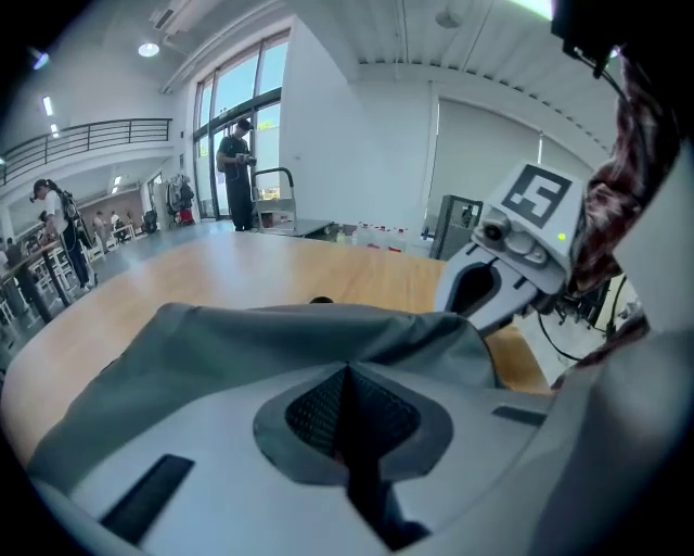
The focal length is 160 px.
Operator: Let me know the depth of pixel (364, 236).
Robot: 244.5 centimeters
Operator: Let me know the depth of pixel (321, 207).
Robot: 252.8 centimeters
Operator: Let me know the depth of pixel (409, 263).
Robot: 40.1 centimeters
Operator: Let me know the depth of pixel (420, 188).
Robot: 199.6 centimeters
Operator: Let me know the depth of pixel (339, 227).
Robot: 259.0 centimeters
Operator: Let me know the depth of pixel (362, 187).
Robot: 222.1 centimeters
